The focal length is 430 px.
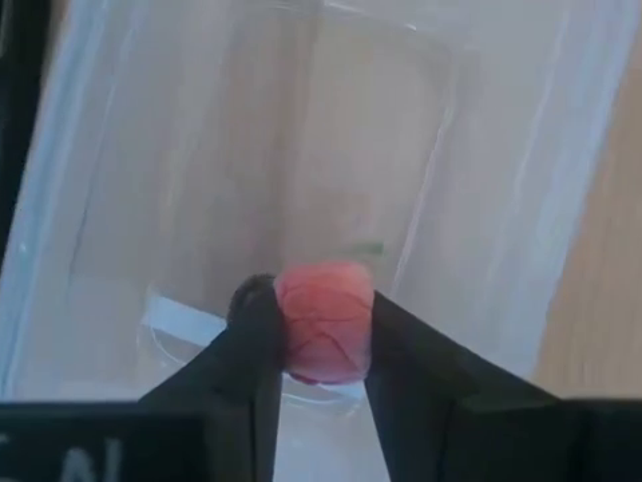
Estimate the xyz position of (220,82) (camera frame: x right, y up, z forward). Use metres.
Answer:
(-0.036, 0.056, 0.150)

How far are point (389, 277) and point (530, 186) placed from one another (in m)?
0.057

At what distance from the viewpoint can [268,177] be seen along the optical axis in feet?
0.498

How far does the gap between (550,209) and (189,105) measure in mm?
131

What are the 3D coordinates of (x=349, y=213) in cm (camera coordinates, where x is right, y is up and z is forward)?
(1.0, 1.0, 15.3)

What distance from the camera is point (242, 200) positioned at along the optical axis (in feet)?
0.498

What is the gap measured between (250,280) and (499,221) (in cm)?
8.9

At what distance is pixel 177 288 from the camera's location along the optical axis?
152mm

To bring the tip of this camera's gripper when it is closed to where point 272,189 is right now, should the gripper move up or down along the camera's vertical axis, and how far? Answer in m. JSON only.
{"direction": "up", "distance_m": 0.037}

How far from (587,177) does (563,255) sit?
2.8 centimetres

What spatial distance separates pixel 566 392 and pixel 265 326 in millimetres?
129

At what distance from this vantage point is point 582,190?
0.512ft

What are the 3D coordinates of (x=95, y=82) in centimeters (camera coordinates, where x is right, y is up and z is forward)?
(-8.1, 5.7, 14.8)

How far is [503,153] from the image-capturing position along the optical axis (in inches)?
6.08

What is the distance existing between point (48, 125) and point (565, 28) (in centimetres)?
18.3

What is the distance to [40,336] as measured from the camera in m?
0.151

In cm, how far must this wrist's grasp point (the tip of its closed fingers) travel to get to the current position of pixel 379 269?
5.0

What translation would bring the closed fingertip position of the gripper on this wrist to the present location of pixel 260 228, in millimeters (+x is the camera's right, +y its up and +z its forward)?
(-23, 23, 43)

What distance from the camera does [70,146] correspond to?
0.149m

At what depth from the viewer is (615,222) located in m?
0.157

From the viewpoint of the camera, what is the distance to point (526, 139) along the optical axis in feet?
0.507

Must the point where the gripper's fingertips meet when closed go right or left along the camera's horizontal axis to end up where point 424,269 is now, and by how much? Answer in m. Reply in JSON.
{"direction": "right", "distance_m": 0.034}
